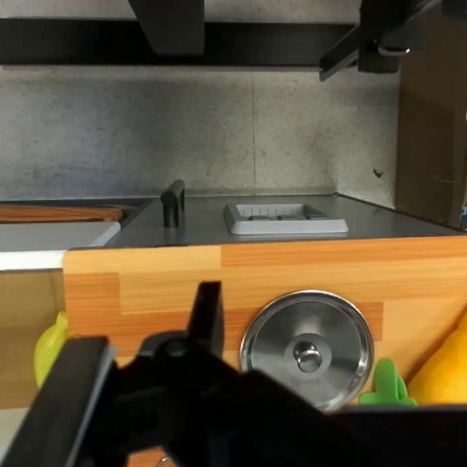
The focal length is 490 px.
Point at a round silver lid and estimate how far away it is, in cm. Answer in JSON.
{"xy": [306, 345], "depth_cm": 35.9}
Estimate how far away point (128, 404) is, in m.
0.100
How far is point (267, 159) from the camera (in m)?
0.927
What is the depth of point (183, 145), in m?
0.903
